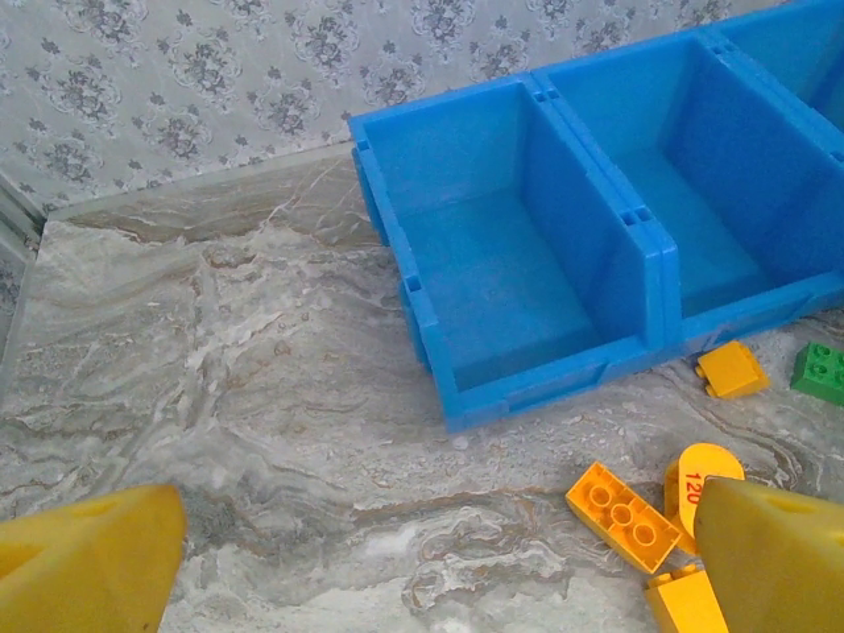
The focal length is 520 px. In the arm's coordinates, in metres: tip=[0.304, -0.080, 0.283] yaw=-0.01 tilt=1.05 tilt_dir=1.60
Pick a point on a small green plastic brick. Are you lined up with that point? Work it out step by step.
Small green plastic brick: pixel (819, 365)
Going straight down, the gripper lands at: (470, 625)
Error right in the image ≈ 0.250 m
Error up in the image ≈ 0.152 m
Image right, in the arm's axes = (cos(yaw), sin(yaw)) = (cos(-0.01), sin(-0.01)) = (1.000, -0.010)
Image up, in the arm's axes = (-sin(yaw), cos(yaw)) = (0.010, 1.000)
Move = error right · image right + error up · image up = 0.250 · (1.000, -0.010) + 0.152 · (0.010, 1.000) = (0.252, 0.149) m
New position = tip + move = (0.304, -0.080) + (0.252, 0.149) = (0.556, 0.069) m
Distance to move = √(0.252² + 0.149²) = 0.293 m
Lined up (within 0.02 m)? 0.293 ≥ 0.02, so no
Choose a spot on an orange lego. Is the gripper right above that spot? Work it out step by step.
Orange lego: pixel (602, 501)
Going straight down, the gripper lands at: (470, 625)
Error right in the image ≈ 0.087 m
Error up in the image ≈ 0.067 m
Image right, in the arm's axes = (cos(yaw), sin(yaw)) = (cos(-0.01), sin(-0.01)) = (1.000, -0.010)
Image up, in the arm's axes = (-sin(yaw), cos(yaw)) = (0.010, 1.000)
Move = error right · image right + error up · image up = 0.087 · (1.000, -0.010) + 0.067 · (0.010, 1.000) = (0.088, 0.066) m
New position = tip + move = (0.304, -0.080) + (0.088, 0.066) = (0.392, -0.014) m
Distance to move = √(0.088² + 0.066²) = 0.110 m
Lined up (within 0.02 m)? 0.110 ≥ 0.02, so no
